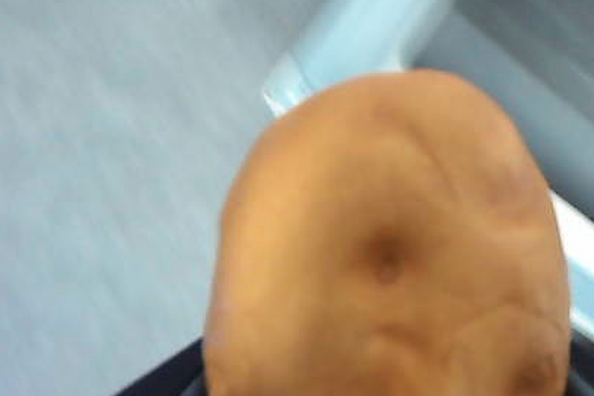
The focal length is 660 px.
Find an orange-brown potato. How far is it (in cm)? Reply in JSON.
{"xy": [386, 351], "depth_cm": 8.3}
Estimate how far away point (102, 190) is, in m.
0.272
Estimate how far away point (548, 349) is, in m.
0.092
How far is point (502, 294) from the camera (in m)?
0.087
